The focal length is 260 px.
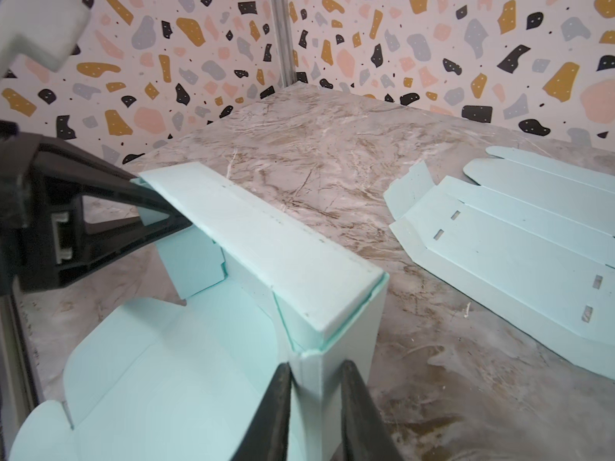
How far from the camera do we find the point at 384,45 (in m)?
0.568

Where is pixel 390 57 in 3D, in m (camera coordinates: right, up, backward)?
(0.188, 0.365, -0.571)

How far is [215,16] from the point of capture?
60.1cm

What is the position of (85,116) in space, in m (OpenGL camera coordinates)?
(-0.428, 0.206, -0.514)

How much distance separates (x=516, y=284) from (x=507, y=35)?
418 millimetres

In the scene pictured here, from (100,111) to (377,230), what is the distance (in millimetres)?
582

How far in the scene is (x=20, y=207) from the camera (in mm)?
109

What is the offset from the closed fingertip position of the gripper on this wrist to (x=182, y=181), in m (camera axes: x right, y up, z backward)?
(-0.075, 0.076, -0.059)

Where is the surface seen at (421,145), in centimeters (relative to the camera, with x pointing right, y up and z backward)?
(20.6, 14.5, -45.8)

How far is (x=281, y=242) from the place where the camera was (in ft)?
0.353

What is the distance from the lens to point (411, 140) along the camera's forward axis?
1.551 ft

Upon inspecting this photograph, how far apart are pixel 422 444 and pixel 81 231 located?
0.835 feet

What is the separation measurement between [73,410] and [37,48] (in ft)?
0.748

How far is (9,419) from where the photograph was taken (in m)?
0.232

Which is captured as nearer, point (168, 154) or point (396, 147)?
point (396, 147)

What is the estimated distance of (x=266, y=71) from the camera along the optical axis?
746 mm

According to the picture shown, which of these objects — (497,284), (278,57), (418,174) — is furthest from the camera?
(278,57)

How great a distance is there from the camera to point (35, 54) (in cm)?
10.9

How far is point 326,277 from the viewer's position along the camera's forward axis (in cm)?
9.1

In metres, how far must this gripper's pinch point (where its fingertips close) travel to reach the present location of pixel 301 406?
0.013

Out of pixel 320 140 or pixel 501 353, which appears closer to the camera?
pixel 501 353

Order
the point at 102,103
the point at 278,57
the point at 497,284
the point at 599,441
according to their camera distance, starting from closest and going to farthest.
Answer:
the point at 599,441
the point at 497,284
the point at 102,103
the point at 278,57

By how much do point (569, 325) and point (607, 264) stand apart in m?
0.097

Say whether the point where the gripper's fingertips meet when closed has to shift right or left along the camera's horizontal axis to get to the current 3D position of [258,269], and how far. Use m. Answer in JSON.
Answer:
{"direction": "left", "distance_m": 0.020}

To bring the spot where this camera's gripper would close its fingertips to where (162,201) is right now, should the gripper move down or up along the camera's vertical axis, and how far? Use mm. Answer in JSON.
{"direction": "up", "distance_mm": 67}

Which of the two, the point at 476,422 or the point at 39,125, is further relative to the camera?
the point at 39,125

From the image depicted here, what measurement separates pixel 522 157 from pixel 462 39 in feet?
0.797
